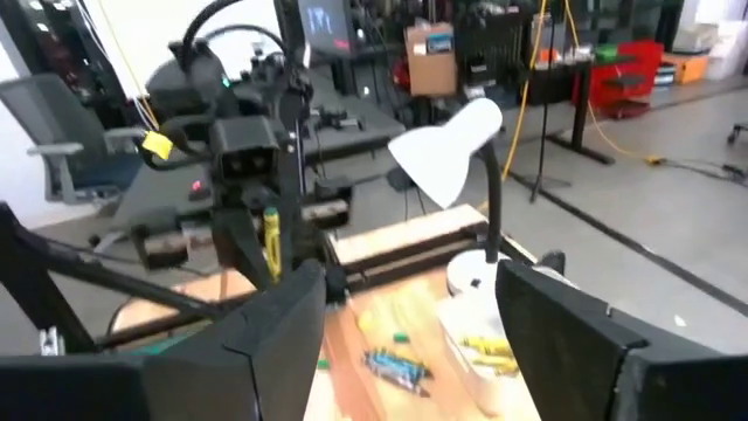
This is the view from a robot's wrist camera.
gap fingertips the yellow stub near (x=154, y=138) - 30 cm
